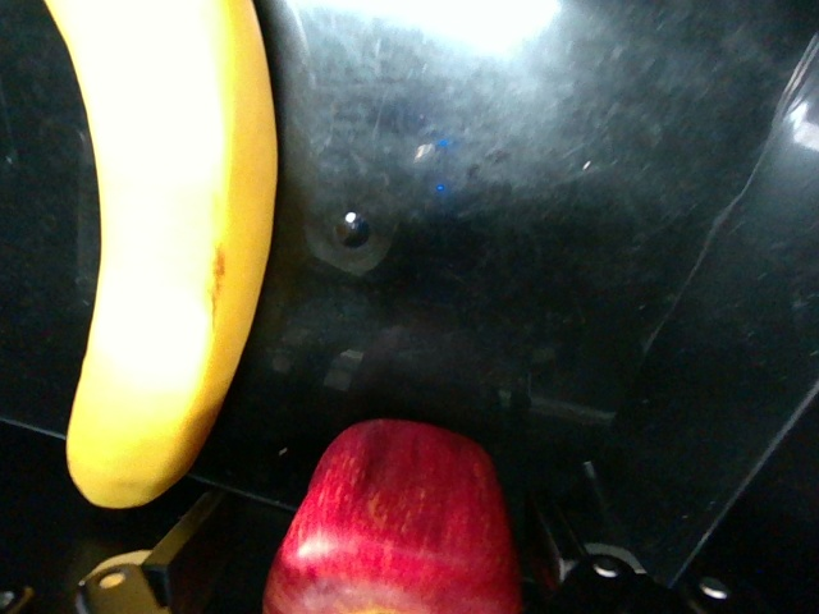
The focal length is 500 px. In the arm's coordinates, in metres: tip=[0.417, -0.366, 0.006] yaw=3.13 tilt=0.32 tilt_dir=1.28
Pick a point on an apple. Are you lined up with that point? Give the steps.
Apple: pixel (399, 531)
Where the gripper would land: (386, 479)
Error right in the image: about 0.012 m
Error up in the image: about 0.030 m, after correcting for the viewing angle (in raw pixels, the point is below the landing spot)
Image right, in the arm's axes = (cos(yaw), sin(yaw)) = (cos(3.13), sin(3.13)) = (-1.000, 0.012)
Image up, in the arm's axes = (-sin(yaw), cos(yaw)) = (-0.012, -1.000)
Move = error right * image right + error up * image up = 0.012 * (-1.000, 0.012) + 0.030 * (-0.012, -1.000) = (-0.012, -0.030) m
Goal = tip + move = (0.417, -0.366) + (-0.012, -0.030) = (0.405, -0.396) m
Distance to move = sqrt((-0.012)^2 + (-0.030)^2) = 0.032 m
Lined up (within 0.02 m)? 0.032 >= 0.02, so no
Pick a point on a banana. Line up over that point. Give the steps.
Banana: pixel (172, 70)
Where the gripper would land: (386, 479)
Error right in the image: about -0.035 m
Error up in the image: about 0.129 m
Image right, in the arm's axes = (cos(yaw), sin(yaw)) = (cos(3.13), sin(3.13)) = (-1.000, 0.012)
Image up, in the arm's axes = (-sin(yaw), cos(yaw)) = (-0.012, -1.000)
Move = error right * image right + error up * image up = -0.035 * (-1.000, 0.012) + 0.129 * (-0.012, -1.000) = (0.033, -0.129) m
Goal = tip + move = (0.417, -0.366) + (0.033, -0.129) = (0.450, -0.495) m
Distance to move = sqrt(0.033^2 + (-0.129)^2) = 0.133 m
Already lined up (within 0.02 m)? 0.133 >= 0.02, so no
